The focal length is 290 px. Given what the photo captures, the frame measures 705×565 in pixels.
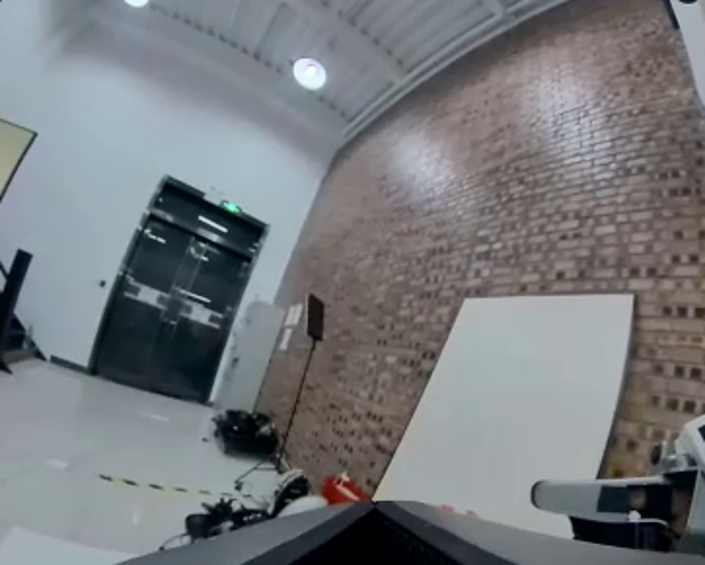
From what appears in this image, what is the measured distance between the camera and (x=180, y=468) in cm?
187.9

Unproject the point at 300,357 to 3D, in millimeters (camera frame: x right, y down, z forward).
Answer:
(-592, 832, 3221)

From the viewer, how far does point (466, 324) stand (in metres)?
1.505

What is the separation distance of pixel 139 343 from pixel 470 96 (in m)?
5.367

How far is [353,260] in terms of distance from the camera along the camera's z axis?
3203 mm

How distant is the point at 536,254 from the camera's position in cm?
145.7

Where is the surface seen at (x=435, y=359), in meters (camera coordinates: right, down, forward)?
(0.502, 0.453, 1.684)

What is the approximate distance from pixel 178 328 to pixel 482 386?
4.593 m

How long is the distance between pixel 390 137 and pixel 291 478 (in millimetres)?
4184

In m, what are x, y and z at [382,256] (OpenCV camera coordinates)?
(0.276, -0.247, 2.750)

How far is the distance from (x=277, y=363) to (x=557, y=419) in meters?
3.446

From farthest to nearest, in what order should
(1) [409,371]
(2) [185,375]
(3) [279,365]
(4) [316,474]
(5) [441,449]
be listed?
(2) [185,375] → (3) [279,365] → (4) [316,474] → (1) [409,371] → (5) [441,449]

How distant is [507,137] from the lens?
2087 millimetres

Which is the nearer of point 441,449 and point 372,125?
point 441,449

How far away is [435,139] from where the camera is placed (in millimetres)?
2977

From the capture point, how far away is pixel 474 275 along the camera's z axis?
1.747 metres

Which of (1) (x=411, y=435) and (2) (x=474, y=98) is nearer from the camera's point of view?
(1) (x=411, y=435)

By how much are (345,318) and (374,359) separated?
71.8 cm

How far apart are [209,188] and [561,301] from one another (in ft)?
16.952

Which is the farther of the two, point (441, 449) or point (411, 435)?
point (411, 435)

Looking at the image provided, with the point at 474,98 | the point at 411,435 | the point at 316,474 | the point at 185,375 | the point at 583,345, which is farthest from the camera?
the point at 185,375

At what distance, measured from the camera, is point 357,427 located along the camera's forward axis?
194.6cm

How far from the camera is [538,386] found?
0.982 m
